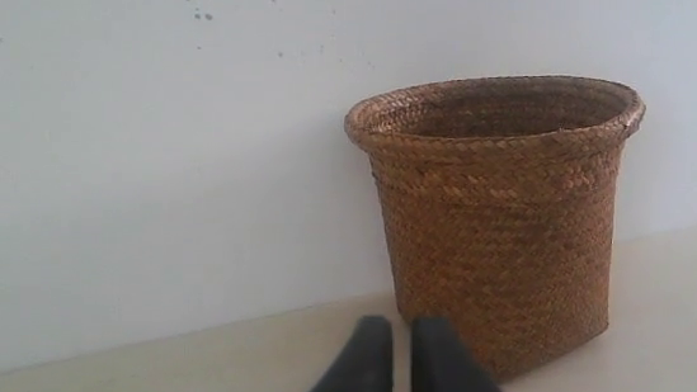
[request] How far is the basket @ (495, 170) from where the picture was taken?
[A] 436 millimeters
[B] 733 millimeters
[reply] A
[request] How wide does the basket @ (495, 170) measure?
[A] 134 millimeters
[B] 196 millimeters
[reply] B
